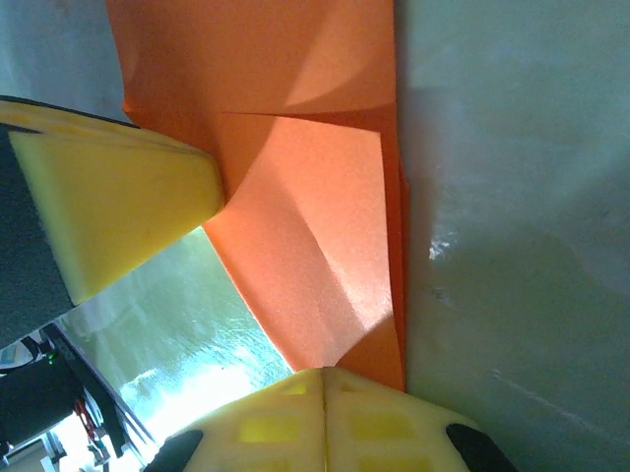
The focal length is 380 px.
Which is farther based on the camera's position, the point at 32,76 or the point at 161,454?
the point at 32,76

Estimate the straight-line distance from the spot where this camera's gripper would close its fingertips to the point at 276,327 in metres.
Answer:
0.020

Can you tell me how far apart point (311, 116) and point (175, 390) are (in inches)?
6.36

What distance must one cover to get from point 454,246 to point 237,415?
48mm

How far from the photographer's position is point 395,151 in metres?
0.062

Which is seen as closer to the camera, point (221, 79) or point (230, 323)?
point (221, 79)

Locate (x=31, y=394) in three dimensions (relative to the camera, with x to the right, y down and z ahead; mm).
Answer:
(-255, 141, 337)

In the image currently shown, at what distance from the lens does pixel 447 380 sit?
7.0cm

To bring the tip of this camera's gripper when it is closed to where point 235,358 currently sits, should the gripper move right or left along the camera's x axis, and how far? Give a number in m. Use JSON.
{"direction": "left", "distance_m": 0.029}

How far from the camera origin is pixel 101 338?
0.258m

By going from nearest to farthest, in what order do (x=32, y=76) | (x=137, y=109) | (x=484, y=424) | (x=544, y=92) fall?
(x=544, y=92) → (x=484, y=424) → (x=137, y=109) → (x=32, y=76)

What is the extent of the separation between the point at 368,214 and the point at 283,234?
0.026 m

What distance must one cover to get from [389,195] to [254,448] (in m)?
0.046

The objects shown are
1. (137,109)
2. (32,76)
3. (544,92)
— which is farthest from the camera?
(32,76)

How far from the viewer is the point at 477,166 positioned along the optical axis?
0.178ft

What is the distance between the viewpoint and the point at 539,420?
0.060 metres

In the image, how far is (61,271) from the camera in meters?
0.075

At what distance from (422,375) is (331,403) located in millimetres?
18

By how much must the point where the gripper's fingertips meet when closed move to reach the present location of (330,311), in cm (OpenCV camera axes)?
(0.1, -2.0, -0.8)

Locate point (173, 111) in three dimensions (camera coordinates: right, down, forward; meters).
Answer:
(-0.039, -0.034, 0.104)

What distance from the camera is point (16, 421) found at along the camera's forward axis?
0.326 meters

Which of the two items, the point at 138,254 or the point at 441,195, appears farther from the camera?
the point at 138,254

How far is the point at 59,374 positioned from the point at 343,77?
0.411 meters

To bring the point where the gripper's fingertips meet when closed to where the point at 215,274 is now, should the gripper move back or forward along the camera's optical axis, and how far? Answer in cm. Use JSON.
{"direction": "forward", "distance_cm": 2.5}

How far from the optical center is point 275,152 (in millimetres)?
81

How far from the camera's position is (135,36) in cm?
10.5

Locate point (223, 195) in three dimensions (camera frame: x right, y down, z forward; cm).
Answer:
(-2.4, -1.1, 9.9)
